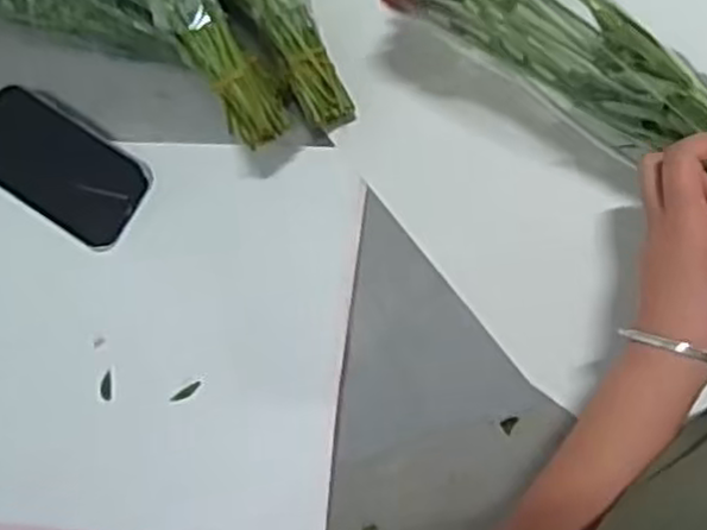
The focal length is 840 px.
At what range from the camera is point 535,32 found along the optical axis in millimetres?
518

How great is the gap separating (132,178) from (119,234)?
1.77 inches

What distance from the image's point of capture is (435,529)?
627mm

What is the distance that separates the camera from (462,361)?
62.5cm

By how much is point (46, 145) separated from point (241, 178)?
16.2 centimetres

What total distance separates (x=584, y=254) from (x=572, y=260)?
0.033 ft

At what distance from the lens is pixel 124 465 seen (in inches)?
28.09

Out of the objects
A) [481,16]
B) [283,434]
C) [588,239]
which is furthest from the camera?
[283,434]

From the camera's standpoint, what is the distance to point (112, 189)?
0.727m

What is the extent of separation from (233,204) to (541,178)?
239 millimetres

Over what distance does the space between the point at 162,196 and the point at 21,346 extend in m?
0.159

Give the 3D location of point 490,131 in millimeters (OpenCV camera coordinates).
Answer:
(104, -102, 630)

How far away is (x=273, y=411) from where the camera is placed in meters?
0.672

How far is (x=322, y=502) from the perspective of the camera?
65.8 centimetres

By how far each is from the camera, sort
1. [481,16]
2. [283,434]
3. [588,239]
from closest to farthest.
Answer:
[481,16] → [588,239] → [283,434]

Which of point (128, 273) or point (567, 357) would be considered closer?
point (567, 357)

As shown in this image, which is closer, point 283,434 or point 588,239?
point 588,239

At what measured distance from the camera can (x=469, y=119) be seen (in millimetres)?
637

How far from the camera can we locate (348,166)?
2.165 feet

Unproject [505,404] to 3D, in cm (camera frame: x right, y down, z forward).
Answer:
(11.1, 10.0, 61.1)

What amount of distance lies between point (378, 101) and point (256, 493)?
30.1 centimetres

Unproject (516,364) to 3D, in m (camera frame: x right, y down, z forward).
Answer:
(0.118, 0.072, 0.606)
